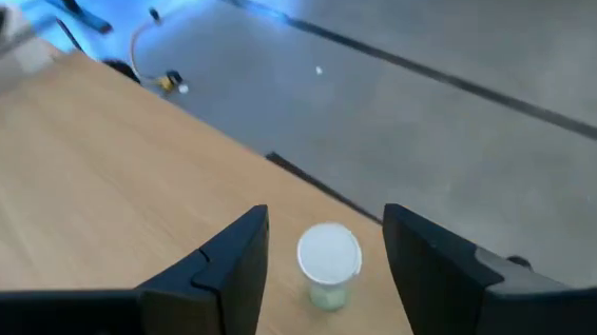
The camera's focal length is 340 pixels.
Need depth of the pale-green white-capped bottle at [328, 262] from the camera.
Close to 14.1 centimeters.
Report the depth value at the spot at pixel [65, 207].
23.5 centimeters.
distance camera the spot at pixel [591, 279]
Estimated at 111.6 centimeters.
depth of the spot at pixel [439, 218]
About 127.8 centimeters.
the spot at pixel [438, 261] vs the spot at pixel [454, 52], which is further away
The farther one is the spot at pixel [454, 52].
